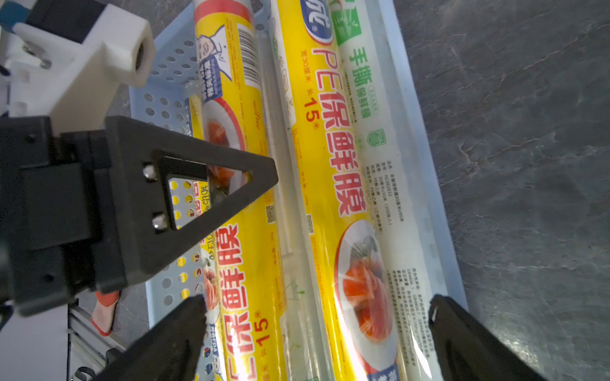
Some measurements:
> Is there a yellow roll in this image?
yes
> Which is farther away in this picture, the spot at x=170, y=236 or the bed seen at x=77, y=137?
I don't see the bed anywhere in the frame.
